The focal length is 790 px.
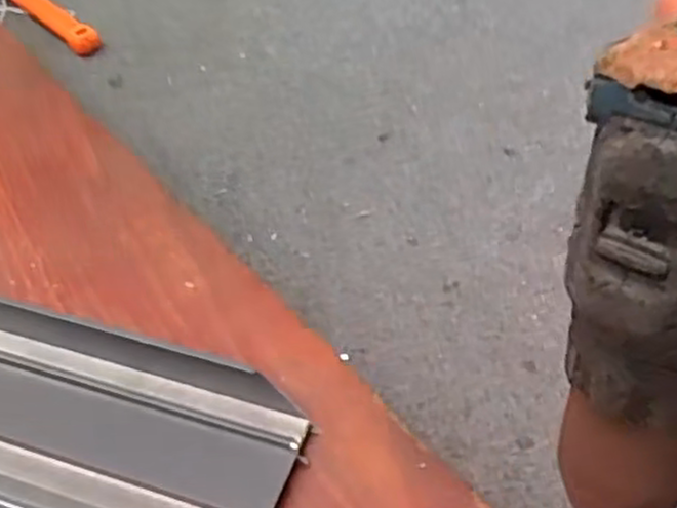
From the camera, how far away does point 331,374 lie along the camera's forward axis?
379 mm

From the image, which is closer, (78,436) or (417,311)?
(78,436)

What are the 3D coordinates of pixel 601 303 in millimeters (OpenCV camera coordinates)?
(64, 12, 198)

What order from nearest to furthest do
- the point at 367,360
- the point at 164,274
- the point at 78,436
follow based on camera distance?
1. the point at 78,436
2. the point at 164,274
3. the point at 367,360

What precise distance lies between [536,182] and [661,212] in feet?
1.801

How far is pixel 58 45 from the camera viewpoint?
2.755 ft

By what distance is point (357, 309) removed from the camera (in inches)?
24.22

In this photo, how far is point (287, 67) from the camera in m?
0.833

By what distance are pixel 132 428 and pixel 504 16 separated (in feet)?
2.307

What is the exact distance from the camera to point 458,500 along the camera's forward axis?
33.8 centimetres

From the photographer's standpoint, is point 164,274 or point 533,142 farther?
point 533,142

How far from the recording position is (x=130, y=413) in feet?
1.153

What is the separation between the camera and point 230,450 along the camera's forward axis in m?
0.340

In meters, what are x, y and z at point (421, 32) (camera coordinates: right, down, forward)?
(0.088, -0.239, 0.885)

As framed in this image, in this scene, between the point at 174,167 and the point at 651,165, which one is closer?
the point at 651,165

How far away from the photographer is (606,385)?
212mm

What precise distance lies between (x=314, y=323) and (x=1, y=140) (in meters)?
0.258

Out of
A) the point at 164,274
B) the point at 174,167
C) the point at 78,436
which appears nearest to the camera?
the point at 78,436

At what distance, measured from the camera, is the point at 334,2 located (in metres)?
0.919

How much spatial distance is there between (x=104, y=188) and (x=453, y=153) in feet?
1.239

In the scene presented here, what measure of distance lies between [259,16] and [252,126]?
0.197 meters

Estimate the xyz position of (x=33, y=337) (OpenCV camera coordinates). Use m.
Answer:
(-0.151, 0.041, 0.380)
